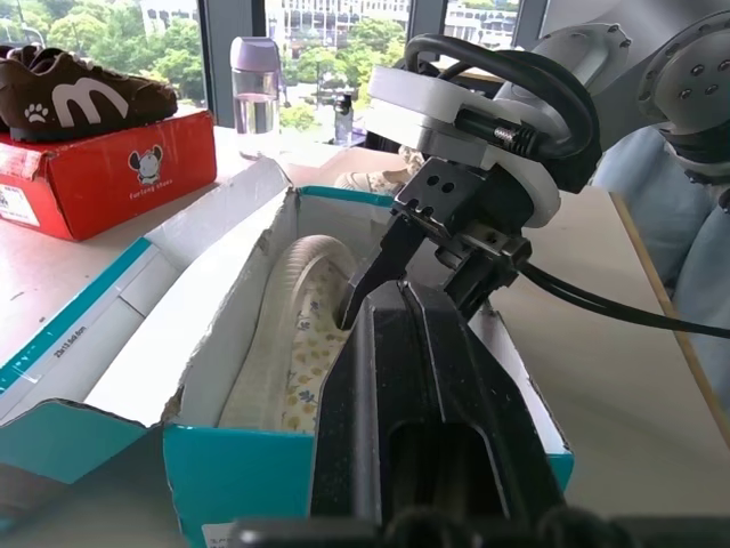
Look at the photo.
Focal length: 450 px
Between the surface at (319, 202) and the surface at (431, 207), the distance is 12.9 cm.
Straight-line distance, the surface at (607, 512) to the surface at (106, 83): 48.3 cm.
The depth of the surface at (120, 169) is 41.9 cm.
